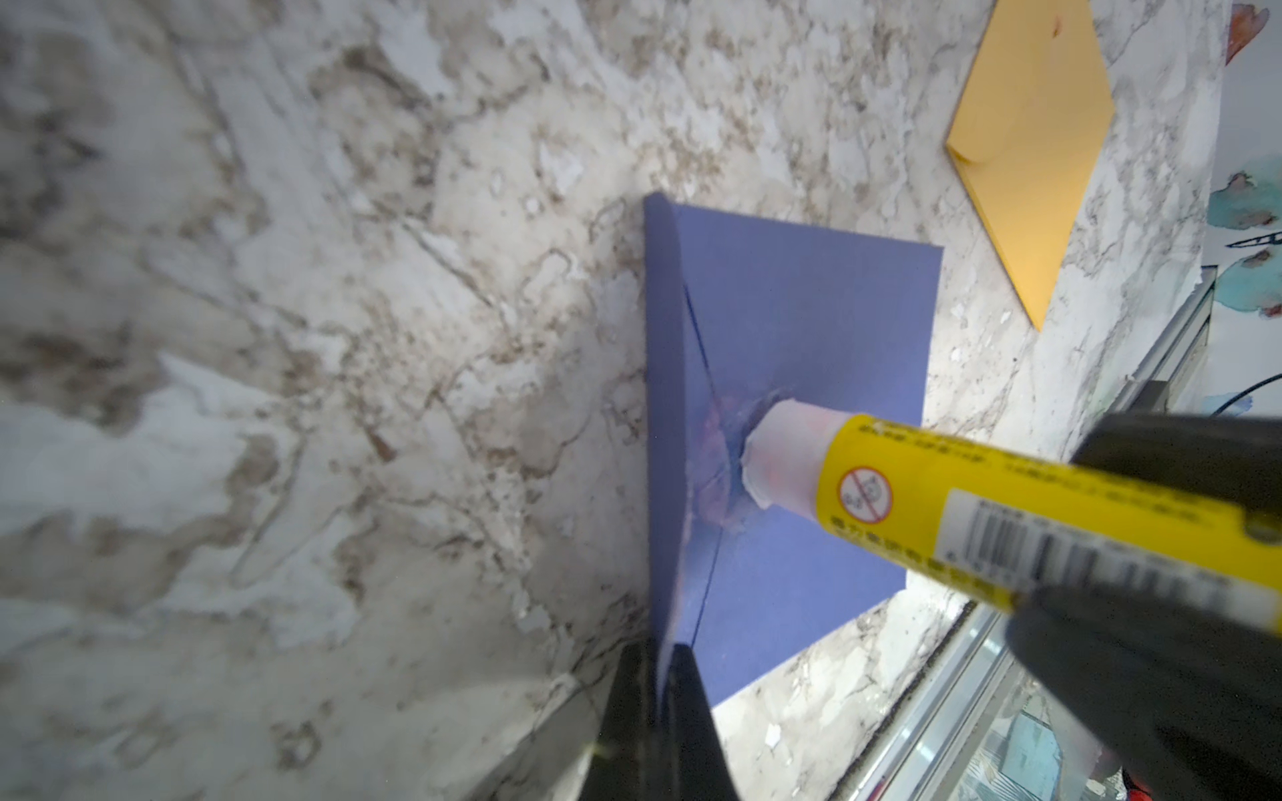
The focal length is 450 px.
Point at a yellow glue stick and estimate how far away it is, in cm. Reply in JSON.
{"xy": [985, 518], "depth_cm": 6.3}
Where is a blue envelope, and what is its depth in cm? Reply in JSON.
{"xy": [785, 310], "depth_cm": 9.8}
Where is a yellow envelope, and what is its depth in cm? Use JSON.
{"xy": [1035, 109], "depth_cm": 16.1}
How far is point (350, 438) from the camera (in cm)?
6.2
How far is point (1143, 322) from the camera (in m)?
0.291
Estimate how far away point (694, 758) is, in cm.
6.3
